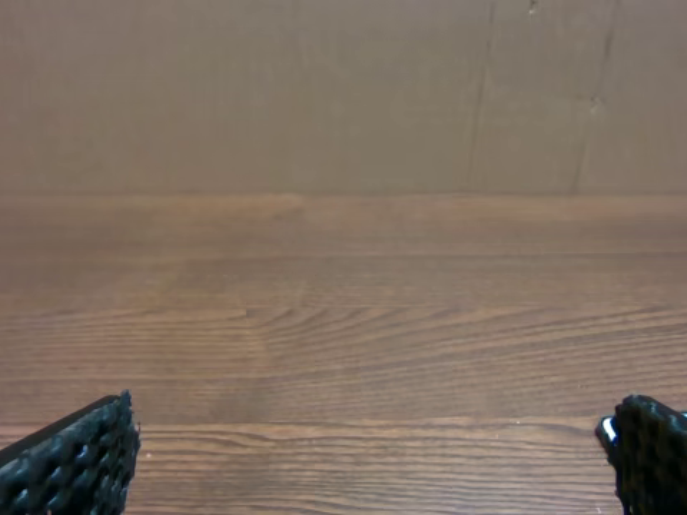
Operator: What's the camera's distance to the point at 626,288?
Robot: 42.4 cm
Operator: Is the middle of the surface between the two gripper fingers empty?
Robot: Yes, nothing is lying there.
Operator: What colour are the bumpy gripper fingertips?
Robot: Black
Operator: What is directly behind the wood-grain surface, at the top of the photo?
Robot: A plain upright panel
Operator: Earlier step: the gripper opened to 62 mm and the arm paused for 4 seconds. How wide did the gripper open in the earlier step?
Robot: 62 mm
